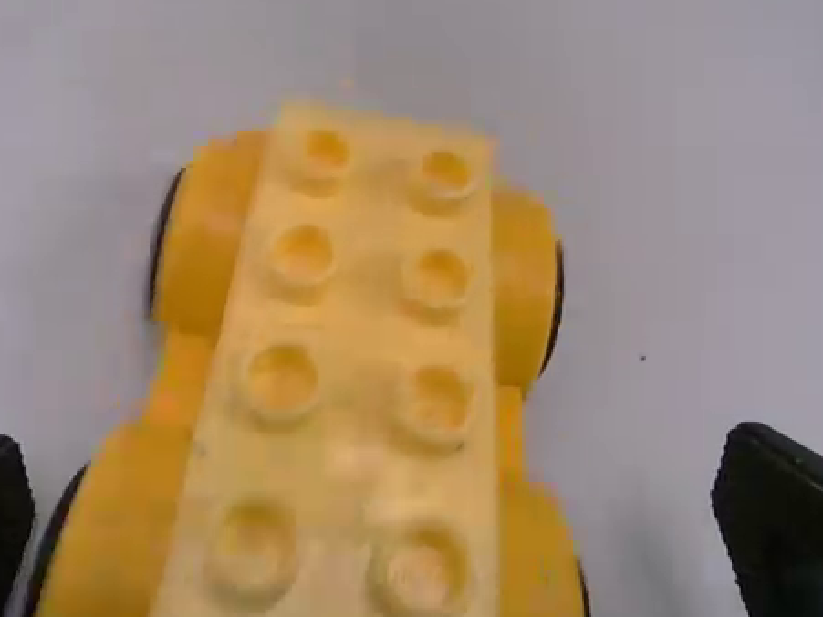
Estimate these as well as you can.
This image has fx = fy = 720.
side-to-side offset of the yellow block near x=340, y=510 from fingertips
[cm] Answer: left: 0.3 centimeters
